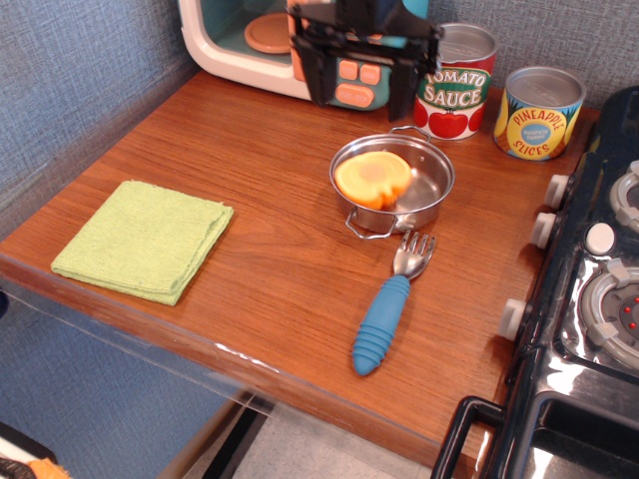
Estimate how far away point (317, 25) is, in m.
0.39
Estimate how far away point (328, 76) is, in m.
0.42
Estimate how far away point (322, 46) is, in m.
0.40
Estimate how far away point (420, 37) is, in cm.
35.8
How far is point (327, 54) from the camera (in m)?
0.40
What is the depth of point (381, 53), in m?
0.38
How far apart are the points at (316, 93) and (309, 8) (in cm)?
5.6
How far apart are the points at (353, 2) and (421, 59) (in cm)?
5.4
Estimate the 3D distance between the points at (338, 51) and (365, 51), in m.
0.02
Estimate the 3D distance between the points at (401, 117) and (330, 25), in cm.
7.4
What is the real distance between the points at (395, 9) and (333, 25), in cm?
4.1
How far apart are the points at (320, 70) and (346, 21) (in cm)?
4.4
